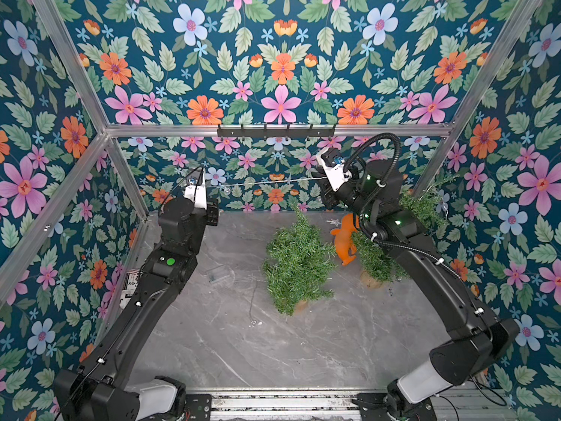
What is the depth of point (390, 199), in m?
0.526
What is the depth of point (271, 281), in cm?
74.2
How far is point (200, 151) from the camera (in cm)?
103.1
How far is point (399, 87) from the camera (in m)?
0.853
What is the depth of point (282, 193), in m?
1.190
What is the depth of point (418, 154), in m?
1.043
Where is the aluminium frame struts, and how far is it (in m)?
(112, 133), 0.946 m
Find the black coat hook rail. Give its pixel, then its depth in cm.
(220, 134), 93.6 cm
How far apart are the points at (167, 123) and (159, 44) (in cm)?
23.3
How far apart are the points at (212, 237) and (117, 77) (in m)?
0.618
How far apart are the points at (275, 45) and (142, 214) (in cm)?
86.2
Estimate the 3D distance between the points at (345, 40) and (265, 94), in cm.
26.0
